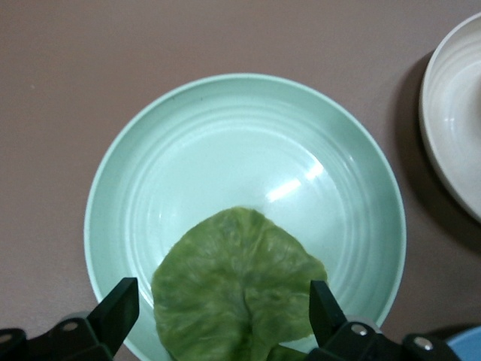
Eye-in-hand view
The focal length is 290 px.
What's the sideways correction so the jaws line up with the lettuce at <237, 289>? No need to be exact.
right: 7 mm
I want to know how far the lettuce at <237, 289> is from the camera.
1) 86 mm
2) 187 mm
2
